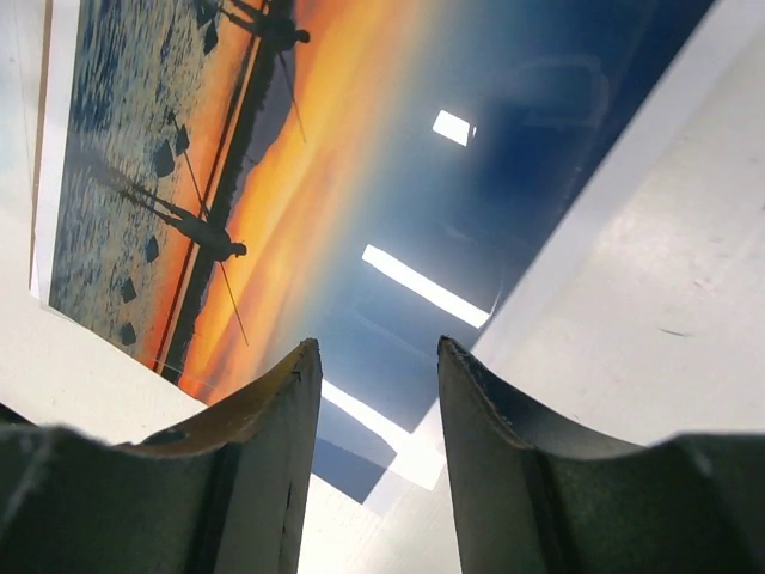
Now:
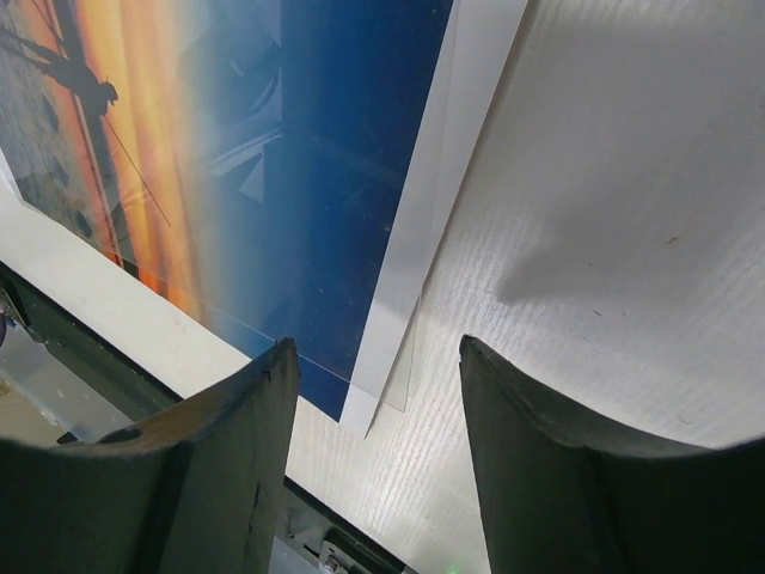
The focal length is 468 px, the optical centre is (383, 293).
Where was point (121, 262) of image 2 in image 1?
[160, 368]
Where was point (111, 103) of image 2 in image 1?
[235, 256]
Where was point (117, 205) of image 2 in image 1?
[189, 324]
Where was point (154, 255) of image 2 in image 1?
[211, 366]
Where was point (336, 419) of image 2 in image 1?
[362, 500]
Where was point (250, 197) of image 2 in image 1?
[347, 334]
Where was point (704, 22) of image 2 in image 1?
[643, 294]
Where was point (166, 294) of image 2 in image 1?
[205, 399]
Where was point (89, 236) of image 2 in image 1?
[128, 344]
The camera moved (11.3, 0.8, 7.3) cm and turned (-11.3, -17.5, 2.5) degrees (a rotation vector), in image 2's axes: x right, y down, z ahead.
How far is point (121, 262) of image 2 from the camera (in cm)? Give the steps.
Same point in image 1: (160, 368)
Lens distortion: small
Corrected for the turn = (160, 368) rotated by (11.3, 17.5, -2.5) degrees = (321, 278)
Parallax in x = 321 - 121 = 200 px
Pixels from centre = 321 - 383 = -62 px
Depth = (focal length * move right - pixels from centre * move ahead) / parallax = (468 * 11.3 - (-62) * 7.3) / 200 = (5288.4 - (-452.6)) / 200 = 5741 / 200 = 28.7 cm
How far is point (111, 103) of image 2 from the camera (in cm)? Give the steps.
Same point in image 1: (235, 256)
Lens distortion: small
Corrected for the turn = (235, 256) rotated by (11.3, 17.5, -2.5) degrees = (377, 167)
Parallax in x = 377 - 111 = 266 px
Pixels from centre = 377 - 383 = -6 px
Depth = (focal length * move right - pixels from centre * move ahead) / parallax = (468 * 11.3 - (-6) * 7.3) / 266 = (5288.4 - (-43.8)) / 266 = 5332.2 / 266 = 20.0 cm
